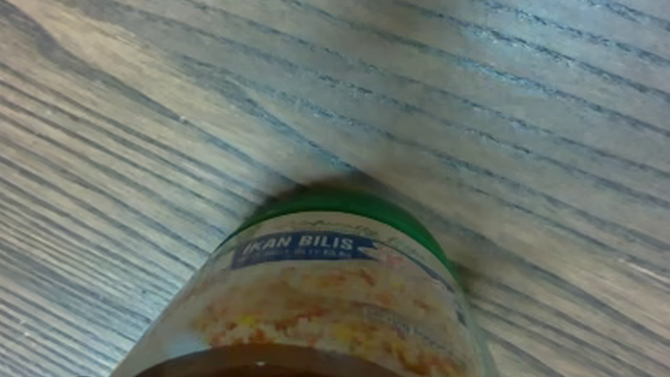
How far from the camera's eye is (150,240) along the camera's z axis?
6.07 inches

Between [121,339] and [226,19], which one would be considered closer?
[226,19]

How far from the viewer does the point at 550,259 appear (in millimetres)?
142

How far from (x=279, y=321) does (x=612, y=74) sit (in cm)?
10.1

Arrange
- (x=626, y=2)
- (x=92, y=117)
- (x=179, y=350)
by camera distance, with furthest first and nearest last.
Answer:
(x=92, y=117) > (x=626, y=2) > (x=179, y=350)

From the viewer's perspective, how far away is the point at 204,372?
0.222ft

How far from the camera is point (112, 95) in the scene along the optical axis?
14.6 cm

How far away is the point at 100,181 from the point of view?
0.15 m

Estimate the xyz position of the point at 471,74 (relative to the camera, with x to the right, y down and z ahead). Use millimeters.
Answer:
(32, -27, 135)

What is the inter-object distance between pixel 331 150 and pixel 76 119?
2.77 inches

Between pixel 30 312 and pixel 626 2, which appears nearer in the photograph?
pixel 626 2

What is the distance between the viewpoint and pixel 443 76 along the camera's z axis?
5.35 inches

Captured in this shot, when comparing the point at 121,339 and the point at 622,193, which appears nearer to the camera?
the point at 622,193

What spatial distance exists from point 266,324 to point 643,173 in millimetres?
105

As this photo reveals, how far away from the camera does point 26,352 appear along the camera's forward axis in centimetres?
16.8

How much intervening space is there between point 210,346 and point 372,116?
0.08 meters

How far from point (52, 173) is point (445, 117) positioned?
0.11m

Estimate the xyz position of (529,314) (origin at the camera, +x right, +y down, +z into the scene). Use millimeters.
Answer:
(50, 33, 146)

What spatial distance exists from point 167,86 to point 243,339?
92 mm

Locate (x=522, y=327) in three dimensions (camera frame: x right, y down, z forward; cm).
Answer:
(4.9, 3.6, 14.7)

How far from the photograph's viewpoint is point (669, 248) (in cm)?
13.8

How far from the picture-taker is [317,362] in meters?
0.07

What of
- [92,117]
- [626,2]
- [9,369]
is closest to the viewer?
[626,2]
